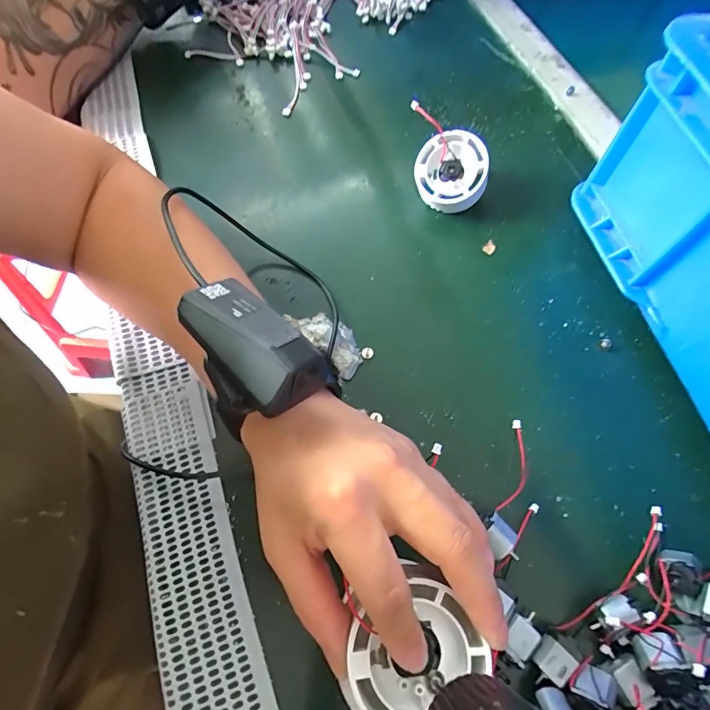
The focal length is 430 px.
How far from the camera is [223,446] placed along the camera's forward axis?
0.280 meters

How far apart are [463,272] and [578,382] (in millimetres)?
114

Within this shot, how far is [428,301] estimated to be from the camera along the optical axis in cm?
33.3

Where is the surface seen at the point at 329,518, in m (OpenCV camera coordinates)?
(-0.009, 0.059, 0.156)

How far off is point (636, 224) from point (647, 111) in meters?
0.067

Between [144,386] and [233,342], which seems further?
[144,386]

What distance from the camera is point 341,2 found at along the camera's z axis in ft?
1.579

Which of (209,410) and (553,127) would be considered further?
(553,127)

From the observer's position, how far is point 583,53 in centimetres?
61.1

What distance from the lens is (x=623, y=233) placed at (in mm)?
297

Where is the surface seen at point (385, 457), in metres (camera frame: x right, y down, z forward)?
(0.012, 0.041, 0.173)

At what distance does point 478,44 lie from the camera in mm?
438

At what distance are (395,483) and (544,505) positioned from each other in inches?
5.78

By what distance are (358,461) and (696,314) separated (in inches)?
9.17

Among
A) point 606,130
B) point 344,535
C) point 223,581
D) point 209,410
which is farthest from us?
point 606,130

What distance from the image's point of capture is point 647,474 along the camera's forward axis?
0.270m

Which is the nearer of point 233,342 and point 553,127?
point 233,342

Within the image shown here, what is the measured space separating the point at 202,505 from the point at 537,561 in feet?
0.661

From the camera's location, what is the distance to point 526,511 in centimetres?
26.3

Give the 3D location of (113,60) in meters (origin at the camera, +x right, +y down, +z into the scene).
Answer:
(-0.226, -0.275, 0.405)

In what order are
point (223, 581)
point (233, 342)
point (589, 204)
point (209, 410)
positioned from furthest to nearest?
point (589, 204) > point (209, 410) > point (223, 581) > point (233, 342)

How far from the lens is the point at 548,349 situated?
0.307 m

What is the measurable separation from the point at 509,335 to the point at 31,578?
298 millimetres
